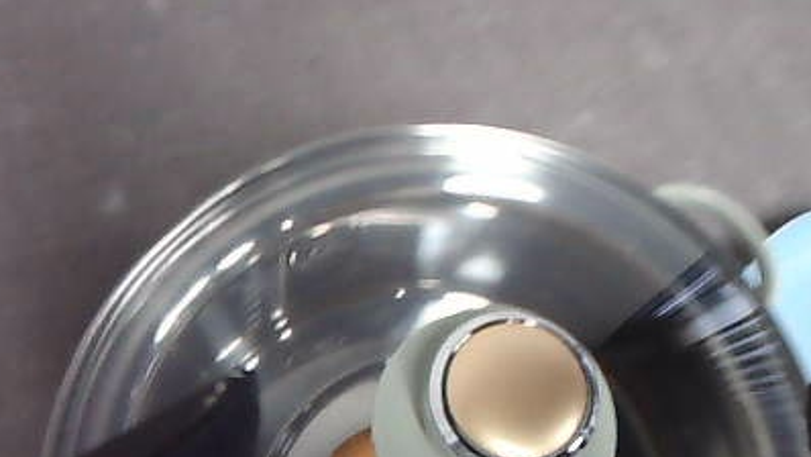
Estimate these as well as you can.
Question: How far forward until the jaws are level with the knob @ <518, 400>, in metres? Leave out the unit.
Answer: 0.099

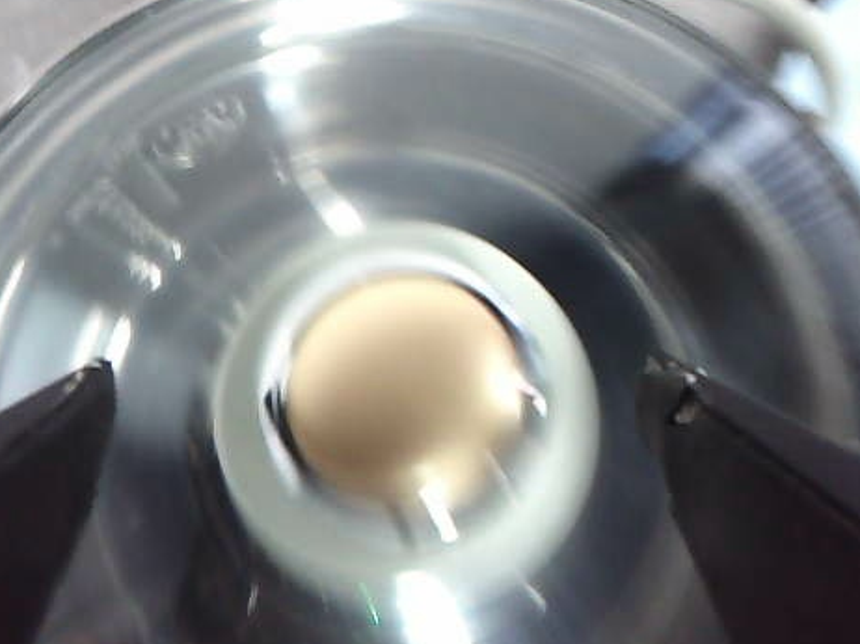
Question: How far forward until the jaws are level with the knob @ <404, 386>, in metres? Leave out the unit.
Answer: 0.011

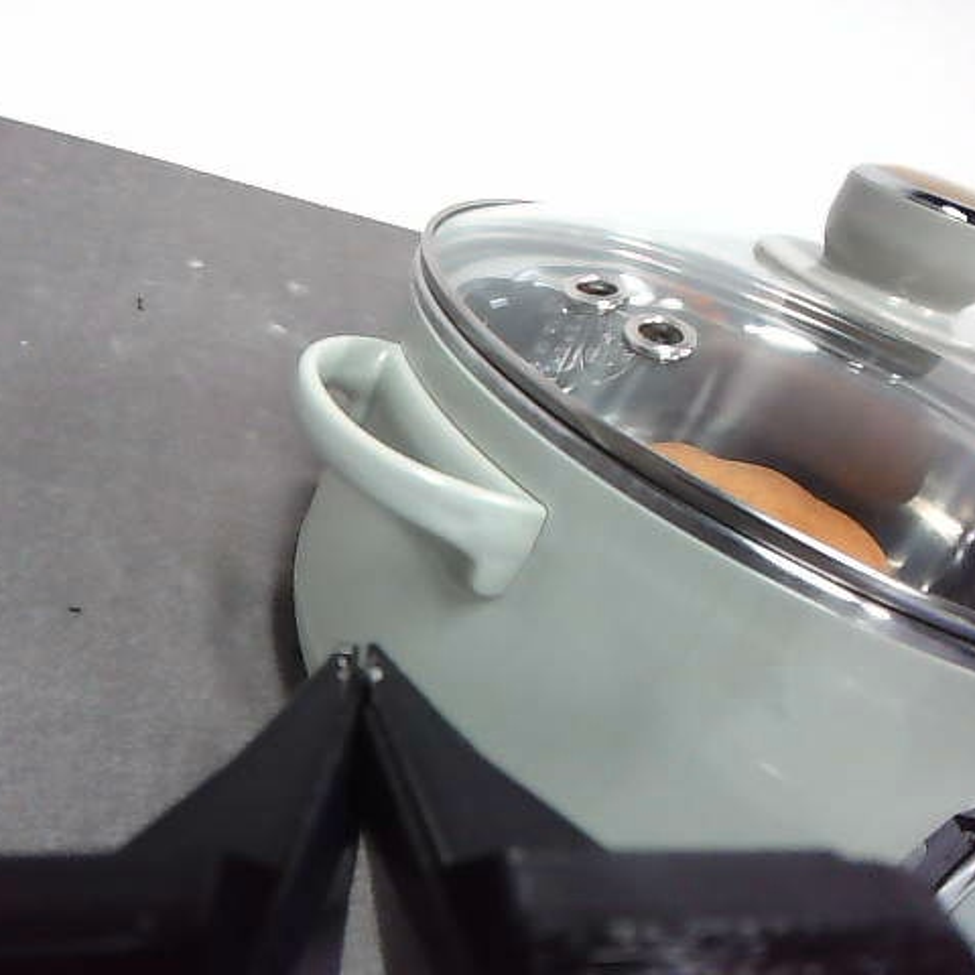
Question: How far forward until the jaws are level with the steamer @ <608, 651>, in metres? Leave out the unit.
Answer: 0.054

